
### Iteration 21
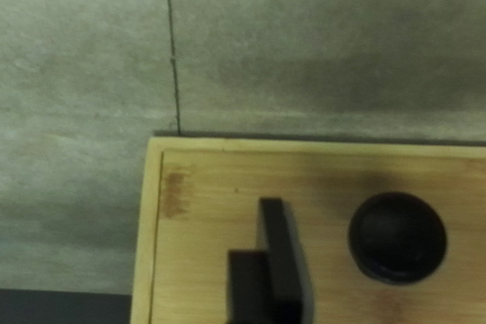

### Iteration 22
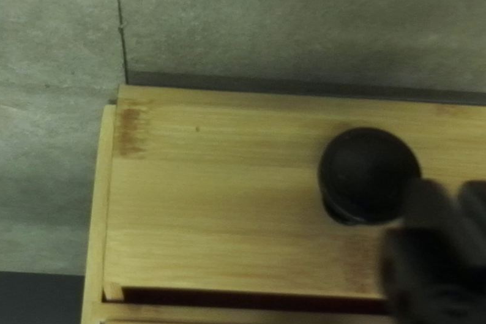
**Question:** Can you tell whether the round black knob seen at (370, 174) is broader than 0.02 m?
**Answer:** yes

